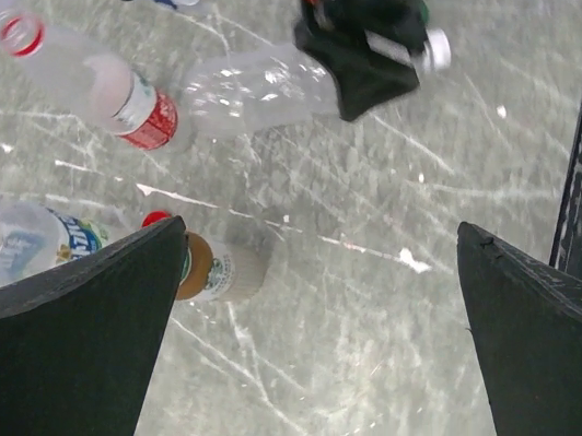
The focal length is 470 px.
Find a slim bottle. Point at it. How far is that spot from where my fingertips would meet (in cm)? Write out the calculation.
Where the fingertips would meet: at (319, 232), depth ≈ 14.9 cm
Slim bottle: at (86, 80), depth ≈ 37.2 cm
Ahead = object depth − fingertip depth = 37.2 − 14.9 = 22.3 cm
Right of the fingertips ≈ -19.4 cm
Down from the fingertips ≈ -9.4 cm
Straight-line distance = √(ahead² + right² + down²) = √(22.3² + (-19.4)² + (-9.4)²) = 31.0 cm
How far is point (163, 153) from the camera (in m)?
0.53
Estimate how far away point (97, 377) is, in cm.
9.6
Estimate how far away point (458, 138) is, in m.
0.48
